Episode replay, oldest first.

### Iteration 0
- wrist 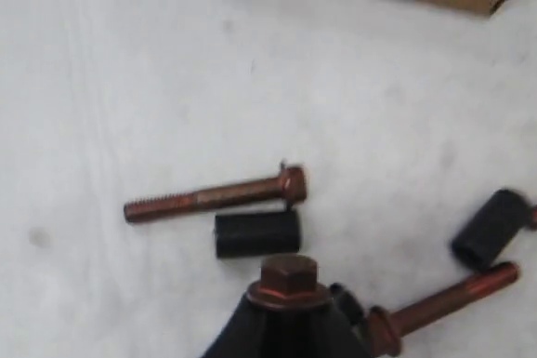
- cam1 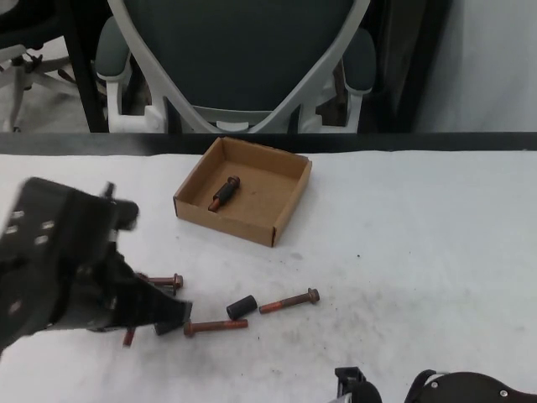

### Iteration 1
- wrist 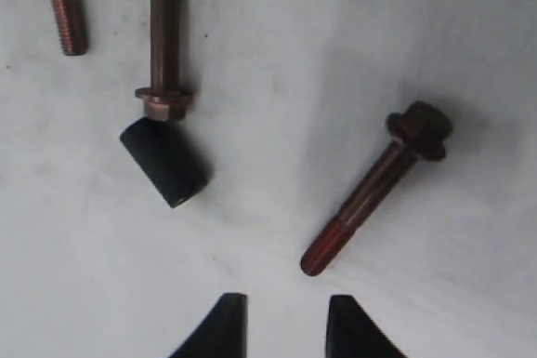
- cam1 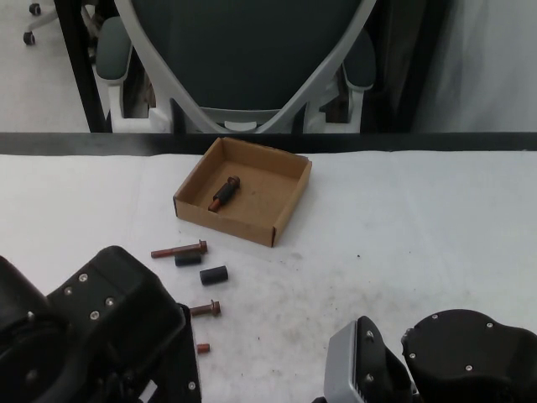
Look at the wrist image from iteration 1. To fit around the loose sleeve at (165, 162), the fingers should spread 2.1 cm.
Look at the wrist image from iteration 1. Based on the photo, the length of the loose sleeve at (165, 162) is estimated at 3.3 cm.
